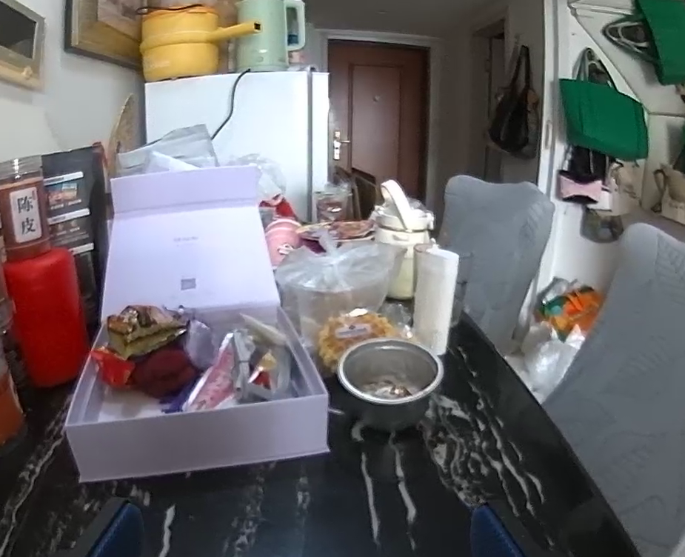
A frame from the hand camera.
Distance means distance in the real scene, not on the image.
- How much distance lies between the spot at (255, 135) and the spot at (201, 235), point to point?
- 67 cm
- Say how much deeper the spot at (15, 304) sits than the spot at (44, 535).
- 16 cm
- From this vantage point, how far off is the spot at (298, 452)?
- 37 cm
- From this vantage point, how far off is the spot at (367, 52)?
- 380 cm
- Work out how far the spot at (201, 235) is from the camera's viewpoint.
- 62 cm
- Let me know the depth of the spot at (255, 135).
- 120 cm
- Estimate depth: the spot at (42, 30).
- 65 cm
